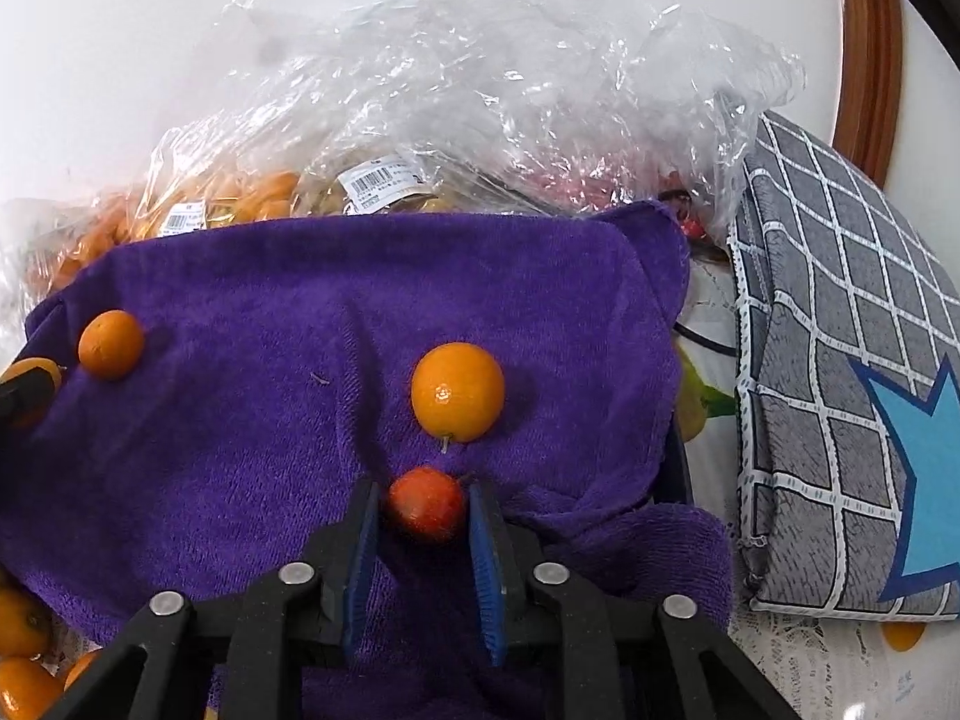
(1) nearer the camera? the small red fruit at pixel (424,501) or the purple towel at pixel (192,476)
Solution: small red fruit
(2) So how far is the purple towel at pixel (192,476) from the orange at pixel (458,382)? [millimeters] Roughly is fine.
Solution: 110
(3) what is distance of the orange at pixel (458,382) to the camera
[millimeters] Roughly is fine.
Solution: 134
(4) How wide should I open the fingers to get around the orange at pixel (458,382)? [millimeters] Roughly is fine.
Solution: 30
